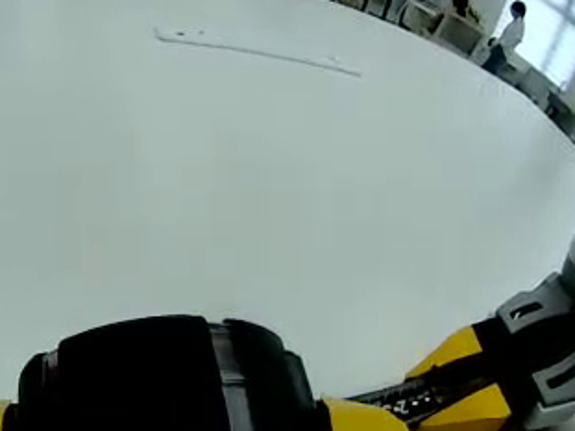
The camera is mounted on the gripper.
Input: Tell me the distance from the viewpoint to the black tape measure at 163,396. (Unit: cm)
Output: ~6.8 centimeters.
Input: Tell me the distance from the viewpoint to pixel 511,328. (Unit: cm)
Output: ~19.8 centimeters.
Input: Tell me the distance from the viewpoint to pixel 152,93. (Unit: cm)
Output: ~30.8 centimeters.
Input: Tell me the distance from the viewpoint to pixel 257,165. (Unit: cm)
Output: ~28.5 centimeters.
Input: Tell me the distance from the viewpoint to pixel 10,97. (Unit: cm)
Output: ~23.8 centimeters.
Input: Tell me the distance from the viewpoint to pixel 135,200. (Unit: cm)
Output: ~21.5 centimeters.
